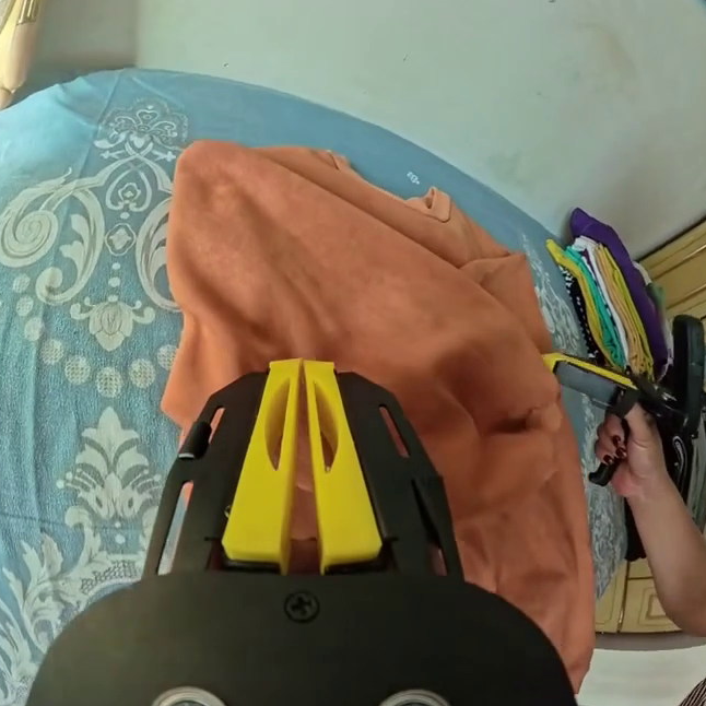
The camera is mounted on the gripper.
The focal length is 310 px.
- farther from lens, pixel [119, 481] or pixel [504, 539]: pixel [504, 539]
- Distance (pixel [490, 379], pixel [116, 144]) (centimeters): 51.0
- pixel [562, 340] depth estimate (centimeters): 69.8
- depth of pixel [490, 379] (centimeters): 30.1
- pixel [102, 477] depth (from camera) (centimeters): 16.3
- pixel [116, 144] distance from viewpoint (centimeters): 25.1
